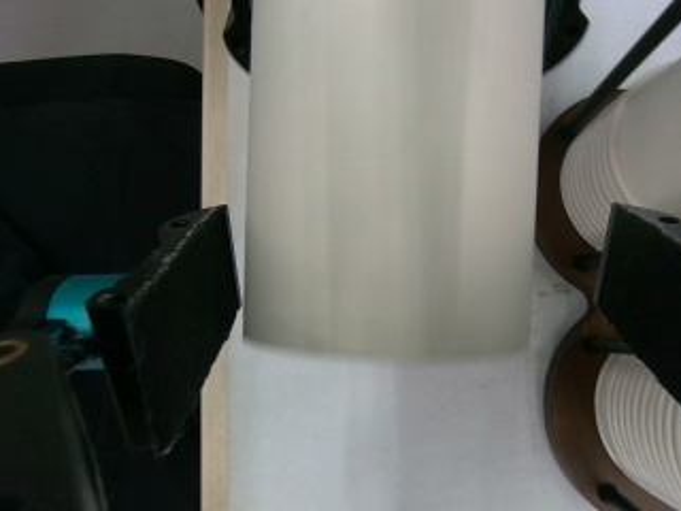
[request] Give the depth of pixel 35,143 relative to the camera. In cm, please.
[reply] In this image, the depth of pixel 35,143 is roughly 38.1 centimetres.
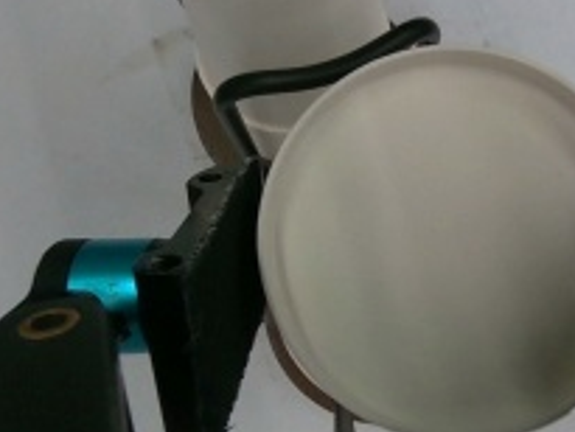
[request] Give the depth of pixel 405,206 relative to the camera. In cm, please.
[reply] In this image, the depth of pixel 405,206 is roughly 9.4 centimetres.
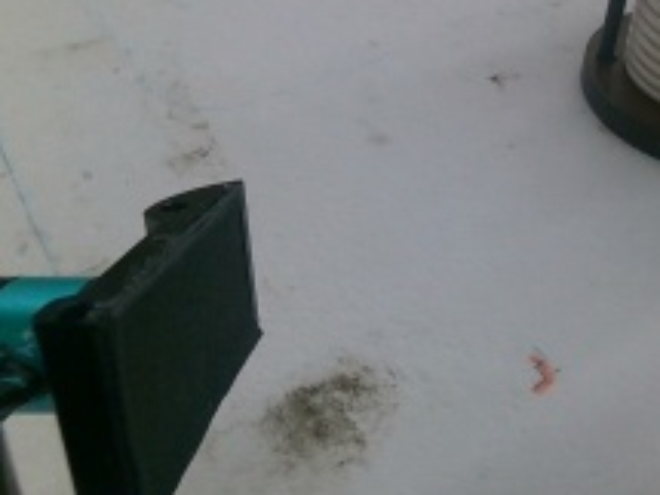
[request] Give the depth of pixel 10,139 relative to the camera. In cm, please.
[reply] In this image, the depth of pixel 10,139 is roughly 25.4 centimetres.
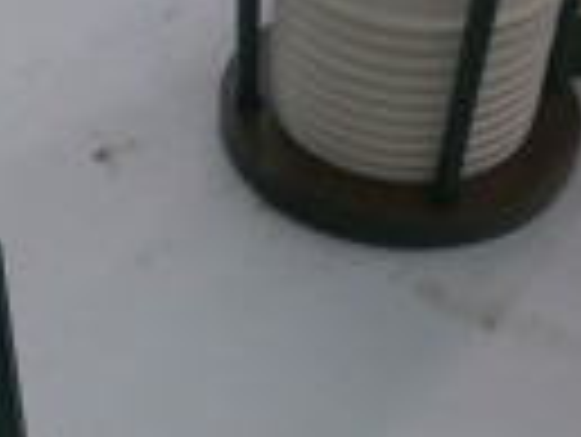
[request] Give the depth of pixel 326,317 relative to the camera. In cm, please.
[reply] In this image, the depth of pixel 326,317 is roughly 24.2 centimetres.
